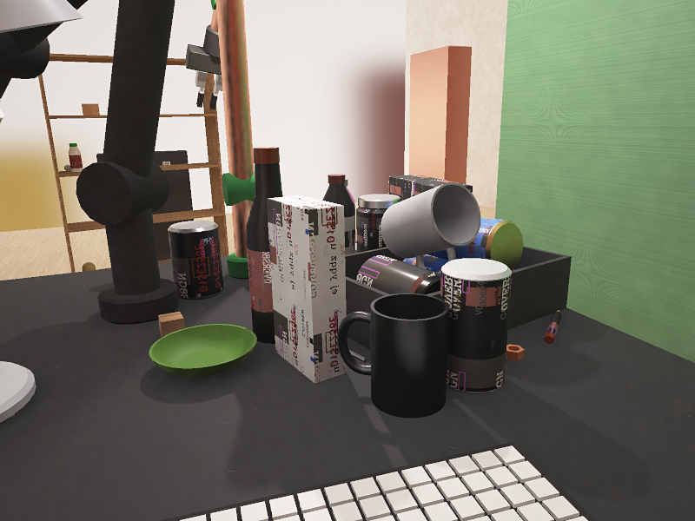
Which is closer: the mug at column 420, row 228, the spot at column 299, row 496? the spot at column 299, row 496
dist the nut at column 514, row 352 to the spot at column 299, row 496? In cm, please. ~31.4 centimeters
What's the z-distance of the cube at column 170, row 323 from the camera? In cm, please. ~62.9 centimeters
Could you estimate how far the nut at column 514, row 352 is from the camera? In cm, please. ~56.5 centimeters
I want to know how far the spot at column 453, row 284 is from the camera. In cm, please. ~47.8 centimeters
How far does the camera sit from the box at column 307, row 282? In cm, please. ~50.1 centimeters
